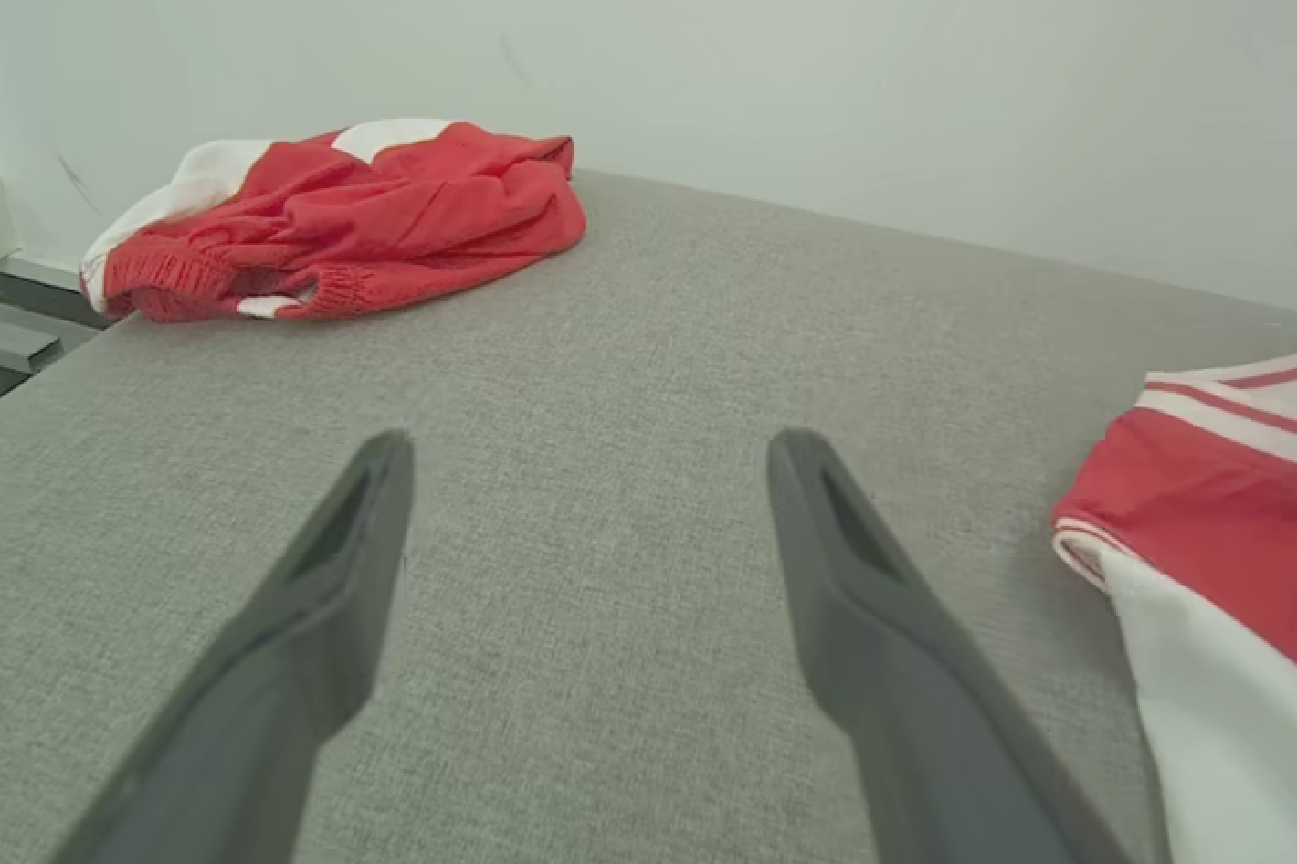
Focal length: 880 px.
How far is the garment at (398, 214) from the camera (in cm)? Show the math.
Physical size ≈ 20.5 cm
Edges: (86, 252), (572, 193)
Size in the image = √((572 − 86)² + (252 − 193)²) = 490 px
Distance = focal length × physical size ÷ size in the image = 880 × 20.5 ÷ 490 = 36.8 cm
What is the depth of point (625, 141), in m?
0.672
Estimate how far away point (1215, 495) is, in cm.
25.2
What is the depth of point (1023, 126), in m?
0.592
